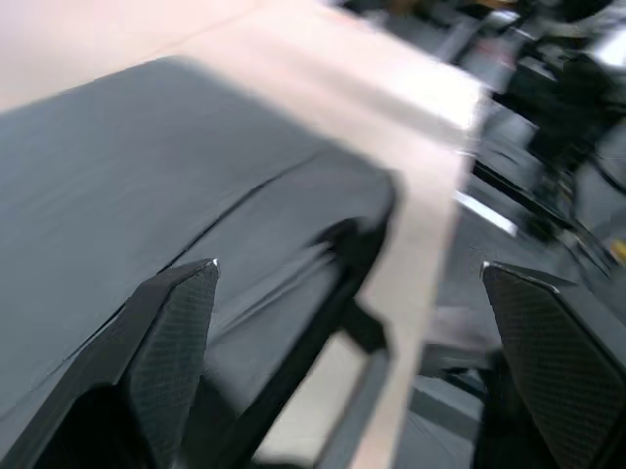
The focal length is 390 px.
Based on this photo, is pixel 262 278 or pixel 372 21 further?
pixel 372 21

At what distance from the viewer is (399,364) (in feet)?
0.842

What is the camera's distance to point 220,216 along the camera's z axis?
268 millimetres

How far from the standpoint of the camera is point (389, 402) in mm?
240

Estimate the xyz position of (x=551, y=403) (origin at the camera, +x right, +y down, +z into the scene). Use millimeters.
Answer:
(46, 33, 73)

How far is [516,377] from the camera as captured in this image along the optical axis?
86 millimetres

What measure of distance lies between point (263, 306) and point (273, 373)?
43 millimetres

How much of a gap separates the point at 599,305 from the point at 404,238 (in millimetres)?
264

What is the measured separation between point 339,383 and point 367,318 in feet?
0.172

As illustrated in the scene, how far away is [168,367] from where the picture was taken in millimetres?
69

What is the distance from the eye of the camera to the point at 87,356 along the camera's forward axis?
0.061m

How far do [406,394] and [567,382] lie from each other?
0.193 metres

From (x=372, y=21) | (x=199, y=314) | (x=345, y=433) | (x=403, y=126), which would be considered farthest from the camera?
(x=372, y=21)

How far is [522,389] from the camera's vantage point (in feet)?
0.273

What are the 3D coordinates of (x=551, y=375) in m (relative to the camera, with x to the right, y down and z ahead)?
(0.046, 0.028, 0.073)

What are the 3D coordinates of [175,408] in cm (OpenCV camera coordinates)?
(-2.5, 3.3, 7.1)

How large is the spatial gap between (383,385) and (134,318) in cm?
21.1

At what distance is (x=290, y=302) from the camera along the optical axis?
26.0 cm

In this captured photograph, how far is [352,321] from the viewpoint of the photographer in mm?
268

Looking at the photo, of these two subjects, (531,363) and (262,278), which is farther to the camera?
(262,278)

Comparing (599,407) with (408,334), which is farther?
(408,334)

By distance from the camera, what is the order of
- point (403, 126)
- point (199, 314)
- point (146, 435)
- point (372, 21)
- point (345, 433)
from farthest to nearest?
point (372, 21)
point (403, 126)
point (345, 433)
point (199, 314)
point (146, 435)

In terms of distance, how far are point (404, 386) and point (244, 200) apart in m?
0.168
